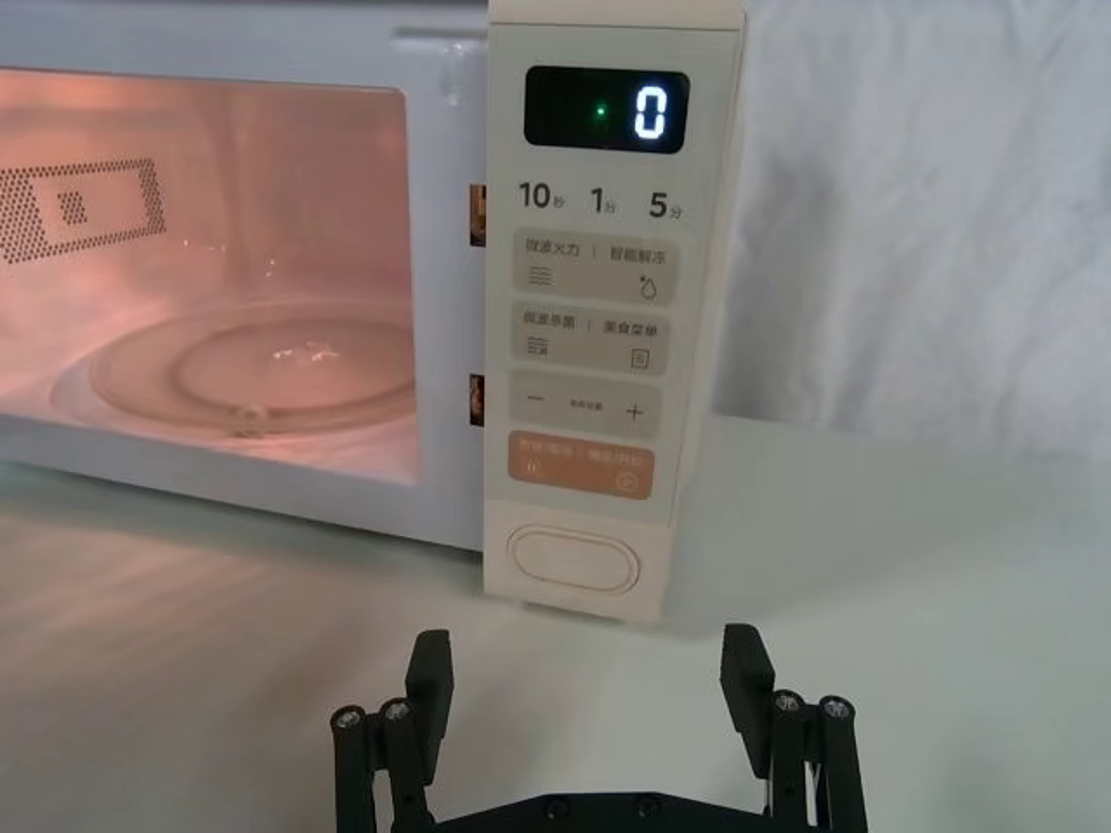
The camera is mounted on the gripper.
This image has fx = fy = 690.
> Measure the button for me, longest side. I need it in m.
I'd put the button at 0.06 meters.
